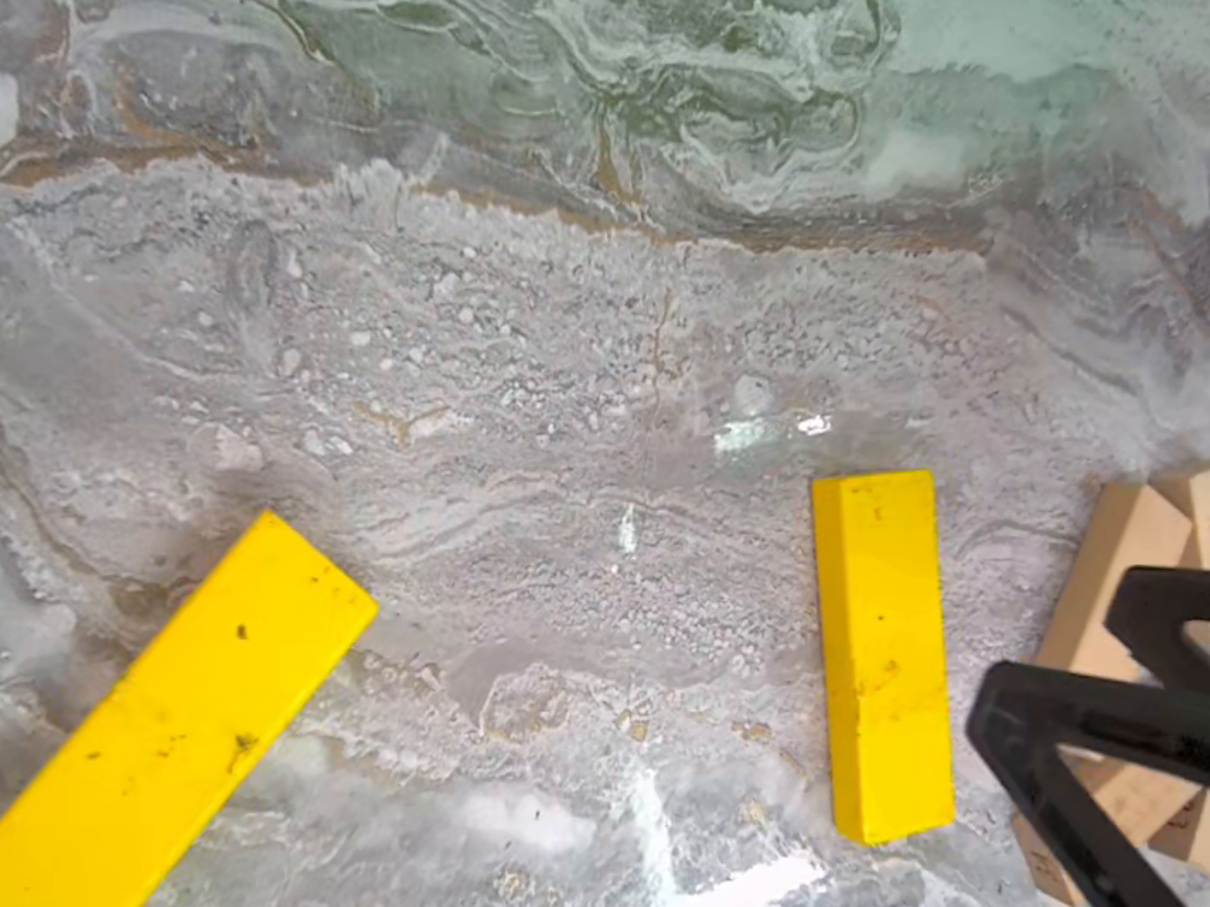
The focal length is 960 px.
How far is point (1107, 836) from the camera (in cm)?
15.2
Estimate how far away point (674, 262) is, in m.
0.237
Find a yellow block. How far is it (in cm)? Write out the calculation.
Position in the image: (89, 839)
Opposite edges: (93, 711), (213, 814)
Size in the image = √((213 - 93)² + (814 - 711)²) = 158 px
True size ≈ 2.9 cm
Depth = focal length × true size / size in the image = 960 × 2.9 / 158 = 17.6 cm
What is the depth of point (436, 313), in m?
0.216
